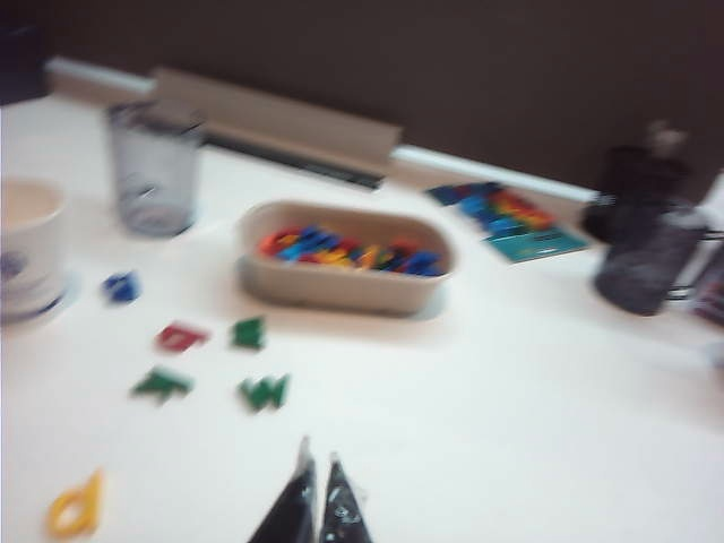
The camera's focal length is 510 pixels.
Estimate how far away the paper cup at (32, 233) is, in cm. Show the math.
True size ≈ 9.5 cm
Edge pixels: (32, 180), (32, 316)
Size in pixels = 316 − 180 = 136 px
Depth = focal length × true size / size in pixels = 510 × 9.5 / 136 = 35.6 cm
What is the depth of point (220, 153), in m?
0.669
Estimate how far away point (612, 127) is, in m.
0.658
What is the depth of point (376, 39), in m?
0.672
